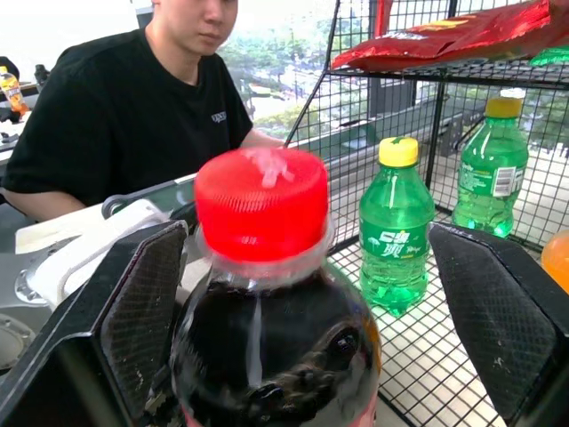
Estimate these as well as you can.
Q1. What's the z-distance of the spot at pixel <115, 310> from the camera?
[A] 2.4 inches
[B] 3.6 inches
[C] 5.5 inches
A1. [A] 2.4 inches

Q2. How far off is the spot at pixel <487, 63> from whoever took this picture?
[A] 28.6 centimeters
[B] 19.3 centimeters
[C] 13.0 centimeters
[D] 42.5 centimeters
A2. [B] 19.3 centimeters

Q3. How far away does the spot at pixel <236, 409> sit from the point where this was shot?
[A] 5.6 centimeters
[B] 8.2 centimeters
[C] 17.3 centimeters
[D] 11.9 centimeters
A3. [B] 8.2 centimeters

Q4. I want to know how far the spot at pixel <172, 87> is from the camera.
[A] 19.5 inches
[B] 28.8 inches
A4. [B] 28.8 inches

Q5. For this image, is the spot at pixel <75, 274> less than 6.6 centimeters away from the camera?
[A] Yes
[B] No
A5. [B] No

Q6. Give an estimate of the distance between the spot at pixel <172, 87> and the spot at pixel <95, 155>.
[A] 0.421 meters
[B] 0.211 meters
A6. [B] 0.211 meters

